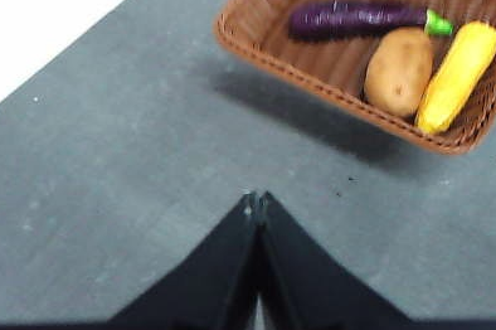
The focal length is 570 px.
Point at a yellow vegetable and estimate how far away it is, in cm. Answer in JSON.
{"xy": [472, 49], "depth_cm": 57.8}
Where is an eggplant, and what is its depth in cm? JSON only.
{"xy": [336, 18], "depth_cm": 66.7}
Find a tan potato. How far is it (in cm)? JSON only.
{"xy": [400, 66], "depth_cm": 58.9}
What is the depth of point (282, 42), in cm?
71.1
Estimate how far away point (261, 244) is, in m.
0.113
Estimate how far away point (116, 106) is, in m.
0.806
